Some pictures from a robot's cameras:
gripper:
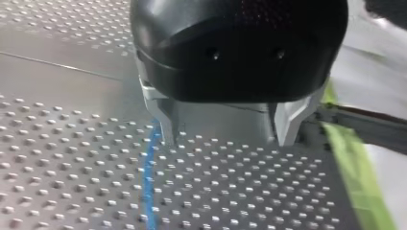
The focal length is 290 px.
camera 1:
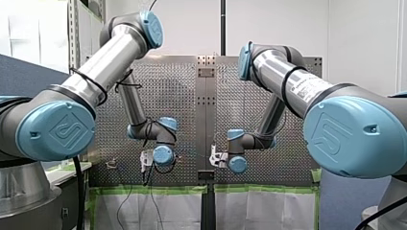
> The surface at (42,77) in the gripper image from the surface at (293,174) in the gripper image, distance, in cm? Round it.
32 cm
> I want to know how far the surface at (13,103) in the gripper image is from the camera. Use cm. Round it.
31 cm
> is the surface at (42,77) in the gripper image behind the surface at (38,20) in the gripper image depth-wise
nope
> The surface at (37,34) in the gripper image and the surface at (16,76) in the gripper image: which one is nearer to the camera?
the surface at (16,76) in the gripper image
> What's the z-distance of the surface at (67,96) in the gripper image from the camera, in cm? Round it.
34 cm
